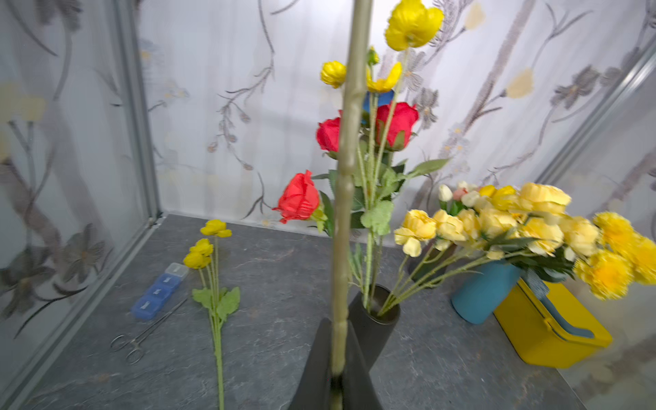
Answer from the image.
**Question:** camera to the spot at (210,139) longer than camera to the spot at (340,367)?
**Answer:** Yes

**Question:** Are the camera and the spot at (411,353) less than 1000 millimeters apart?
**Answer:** Yes

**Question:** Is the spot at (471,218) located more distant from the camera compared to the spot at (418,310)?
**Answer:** No

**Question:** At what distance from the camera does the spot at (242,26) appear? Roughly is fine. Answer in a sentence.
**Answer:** I'd estimate 476 millimeters.

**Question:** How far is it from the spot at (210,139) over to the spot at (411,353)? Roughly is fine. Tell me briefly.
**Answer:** 696 millimeters or so.

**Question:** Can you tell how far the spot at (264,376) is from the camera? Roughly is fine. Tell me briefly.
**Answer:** Looks like 417 millimeters.

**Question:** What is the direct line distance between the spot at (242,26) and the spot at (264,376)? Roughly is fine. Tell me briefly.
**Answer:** Approximately 646 millimeters.

